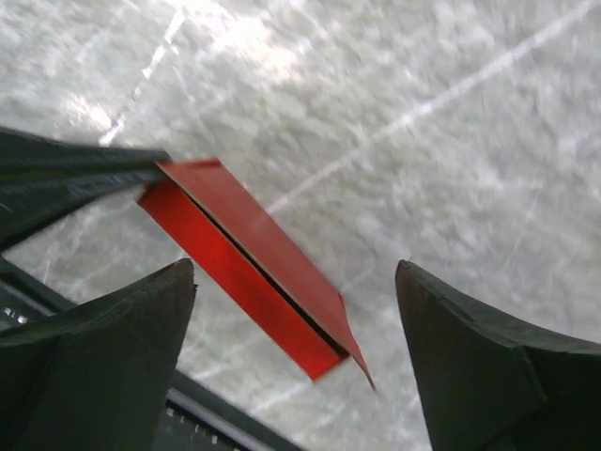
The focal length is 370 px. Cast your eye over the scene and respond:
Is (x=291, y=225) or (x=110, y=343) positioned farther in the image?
(x=291, y=225)

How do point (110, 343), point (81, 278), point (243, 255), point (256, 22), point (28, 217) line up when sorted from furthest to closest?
point (81, 278), point (256, 22), point (243, 255), point (28, 217), point (110, 343)

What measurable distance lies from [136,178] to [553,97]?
0.251 metres

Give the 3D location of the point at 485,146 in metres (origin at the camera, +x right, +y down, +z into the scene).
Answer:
(0.118, -0.051, 0.242)

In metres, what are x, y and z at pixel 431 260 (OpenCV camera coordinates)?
(0.087, 0.026, 0.258)

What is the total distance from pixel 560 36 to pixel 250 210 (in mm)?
221

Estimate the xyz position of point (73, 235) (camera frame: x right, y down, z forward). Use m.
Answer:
(-0.167, 0.009, 0.261)

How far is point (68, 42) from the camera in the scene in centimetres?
23.6

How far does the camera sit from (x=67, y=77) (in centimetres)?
24.0

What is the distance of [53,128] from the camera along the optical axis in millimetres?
247

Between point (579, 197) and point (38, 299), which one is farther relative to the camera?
point (38, 299)

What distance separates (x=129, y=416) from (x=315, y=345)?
0.099m

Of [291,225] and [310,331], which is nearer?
[310,331]

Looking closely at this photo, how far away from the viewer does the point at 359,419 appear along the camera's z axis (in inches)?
11.19

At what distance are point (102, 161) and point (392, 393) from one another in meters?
0.253

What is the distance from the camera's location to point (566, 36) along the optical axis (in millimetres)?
228

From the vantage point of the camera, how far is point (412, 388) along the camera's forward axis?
0.278 metres

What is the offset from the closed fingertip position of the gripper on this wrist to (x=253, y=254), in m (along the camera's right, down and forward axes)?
(-0.019, -0.005, 0.014)

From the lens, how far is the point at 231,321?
27.1 centimetres

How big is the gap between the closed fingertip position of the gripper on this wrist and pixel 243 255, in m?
0.033

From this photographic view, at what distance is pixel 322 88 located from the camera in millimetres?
238

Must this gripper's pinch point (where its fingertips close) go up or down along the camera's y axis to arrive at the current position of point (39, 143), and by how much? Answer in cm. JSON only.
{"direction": "up", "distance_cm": 4.3}

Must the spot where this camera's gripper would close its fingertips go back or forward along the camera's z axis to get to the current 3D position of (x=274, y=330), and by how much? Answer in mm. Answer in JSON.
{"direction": "forward", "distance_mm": 32}

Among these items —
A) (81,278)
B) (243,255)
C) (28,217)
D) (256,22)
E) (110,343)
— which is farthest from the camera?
(81,278)

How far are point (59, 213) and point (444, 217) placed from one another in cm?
21.9

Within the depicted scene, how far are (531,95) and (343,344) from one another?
0.198 m

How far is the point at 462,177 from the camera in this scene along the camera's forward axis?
0.246 m
